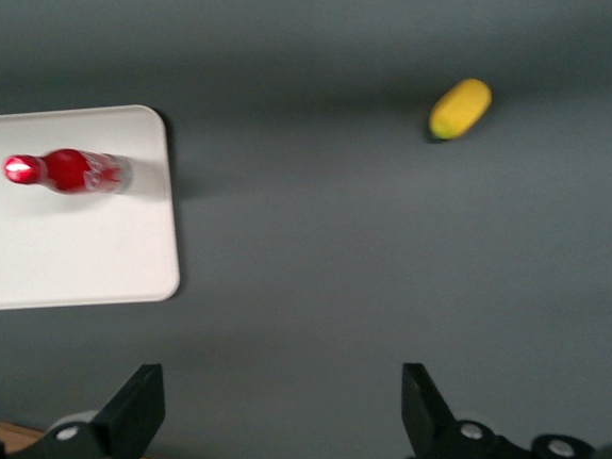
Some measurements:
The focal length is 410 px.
pixel (316, 48) distance from viewpoint (millimetres)	541
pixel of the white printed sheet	No white printed sheet in this image
pixel (243, 114) distance to camera (millimetres)	551
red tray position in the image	Not in frame
Euclidean distance pixel (100, 143) to the tray seen at (66, 251) (millimetres)	161
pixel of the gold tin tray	Not in the image
